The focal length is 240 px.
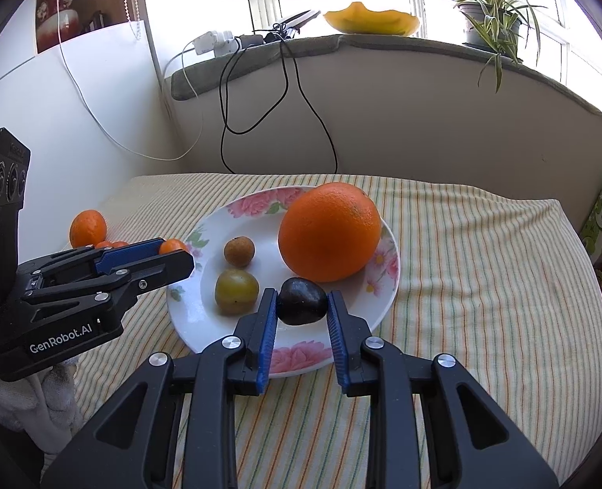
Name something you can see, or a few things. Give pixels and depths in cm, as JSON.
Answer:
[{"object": "brown longan", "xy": [239, 252], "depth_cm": 19.2}, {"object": "floral plate", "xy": [189, 301], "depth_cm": 16.0}, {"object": "dark plum", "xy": [302, 301], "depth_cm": 10.9}, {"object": "green plum", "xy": [236, 291], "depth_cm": 15.7}]

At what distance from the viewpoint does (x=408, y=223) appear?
0.713 feet

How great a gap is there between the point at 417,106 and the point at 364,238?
35.4cm

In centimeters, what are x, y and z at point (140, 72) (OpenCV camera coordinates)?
(-38.6, -40.7, 36.6)

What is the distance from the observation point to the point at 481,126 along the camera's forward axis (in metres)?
0.309

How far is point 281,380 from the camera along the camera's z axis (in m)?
0.134

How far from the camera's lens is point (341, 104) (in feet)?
1.255

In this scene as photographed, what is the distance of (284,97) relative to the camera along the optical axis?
1.305 feet

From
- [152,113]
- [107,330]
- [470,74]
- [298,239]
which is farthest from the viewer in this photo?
[152,113]

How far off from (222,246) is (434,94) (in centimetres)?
41.1

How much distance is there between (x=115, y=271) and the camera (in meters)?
0.090

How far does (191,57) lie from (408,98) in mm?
532

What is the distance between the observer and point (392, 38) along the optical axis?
0.872 feet

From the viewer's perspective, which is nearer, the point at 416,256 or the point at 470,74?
the point at 416,256

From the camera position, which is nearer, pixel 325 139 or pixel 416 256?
pixel 416 256

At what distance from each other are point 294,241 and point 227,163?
476 millimetres

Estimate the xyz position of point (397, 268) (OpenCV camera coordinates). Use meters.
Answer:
(0.062, 0.016, 0.147)

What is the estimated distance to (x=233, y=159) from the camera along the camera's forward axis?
53.6 cm
